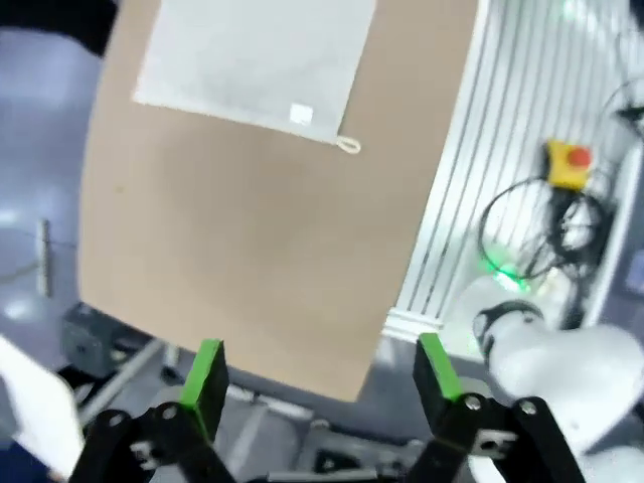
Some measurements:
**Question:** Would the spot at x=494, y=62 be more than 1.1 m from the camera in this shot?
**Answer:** No

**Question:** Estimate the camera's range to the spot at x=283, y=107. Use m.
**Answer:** About 0.502 m

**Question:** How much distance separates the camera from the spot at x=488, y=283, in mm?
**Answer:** About 614 mm

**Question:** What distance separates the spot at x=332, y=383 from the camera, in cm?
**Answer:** About 60.6 cm

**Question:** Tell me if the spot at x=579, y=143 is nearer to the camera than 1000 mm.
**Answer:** Yes

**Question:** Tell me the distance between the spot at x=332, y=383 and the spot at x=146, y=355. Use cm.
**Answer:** About 111.5 cm

